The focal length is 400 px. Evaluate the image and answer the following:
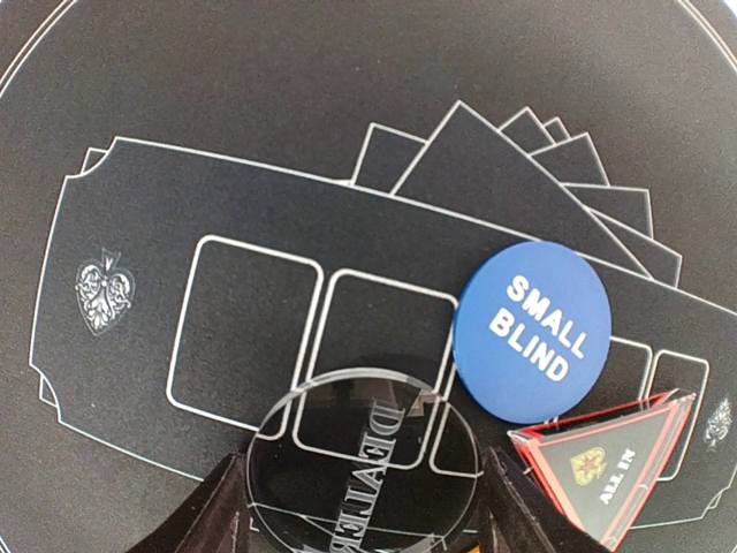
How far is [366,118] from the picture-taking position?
10.0 centimetres

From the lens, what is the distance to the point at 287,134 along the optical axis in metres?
0.098

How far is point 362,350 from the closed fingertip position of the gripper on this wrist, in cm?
3.3

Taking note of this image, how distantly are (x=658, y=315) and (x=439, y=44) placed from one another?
0.357 feet

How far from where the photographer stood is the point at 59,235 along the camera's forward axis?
94 millimetres

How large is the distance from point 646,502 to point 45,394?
20.6 centimetres

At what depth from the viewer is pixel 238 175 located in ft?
0.319

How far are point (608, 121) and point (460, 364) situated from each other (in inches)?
3.57

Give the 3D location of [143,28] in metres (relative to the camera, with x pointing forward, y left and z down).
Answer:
(0.097, 0.068, -0.078)

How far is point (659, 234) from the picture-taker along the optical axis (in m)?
0.104

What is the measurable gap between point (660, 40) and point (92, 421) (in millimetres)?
241

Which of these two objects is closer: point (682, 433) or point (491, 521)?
point (491, 521)

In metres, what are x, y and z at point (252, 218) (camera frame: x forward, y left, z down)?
(0.097, 0.027, -0.014)

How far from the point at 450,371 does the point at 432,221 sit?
39 mm

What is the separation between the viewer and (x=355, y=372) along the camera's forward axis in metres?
0.094

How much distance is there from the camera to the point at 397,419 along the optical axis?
93mm

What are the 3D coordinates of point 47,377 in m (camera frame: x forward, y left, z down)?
(0.092, 0.094, 0.031)

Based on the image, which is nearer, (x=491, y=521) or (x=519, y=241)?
(x=491, y=521)

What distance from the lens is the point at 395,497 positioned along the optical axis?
0.299 ft

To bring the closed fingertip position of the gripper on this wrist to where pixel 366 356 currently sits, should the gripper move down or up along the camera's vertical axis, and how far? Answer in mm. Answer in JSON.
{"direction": "up", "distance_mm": 31}

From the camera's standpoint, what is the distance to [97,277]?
0.094 meters

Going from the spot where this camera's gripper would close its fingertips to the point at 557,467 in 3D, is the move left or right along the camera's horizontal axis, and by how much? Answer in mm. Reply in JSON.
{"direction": "right", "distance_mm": 55}

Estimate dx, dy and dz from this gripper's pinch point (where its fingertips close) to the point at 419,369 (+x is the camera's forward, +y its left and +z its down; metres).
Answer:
(0.005, -0.014, -0.028)

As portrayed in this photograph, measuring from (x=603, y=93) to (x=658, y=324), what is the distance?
77 millimetres
